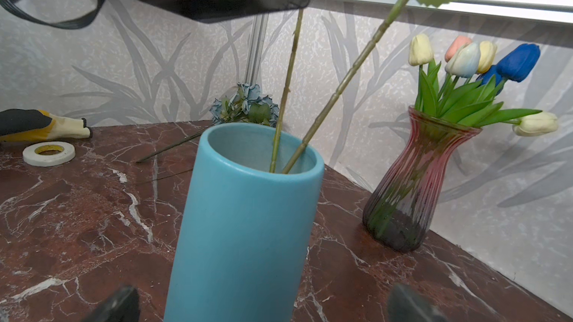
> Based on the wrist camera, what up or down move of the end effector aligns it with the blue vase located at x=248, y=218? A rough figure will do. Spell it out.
Up eight millimetres
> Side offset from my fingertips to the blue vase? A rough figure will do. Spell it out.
Left four millimetres
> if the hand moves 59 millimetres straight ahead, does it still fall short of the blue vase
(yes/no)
No
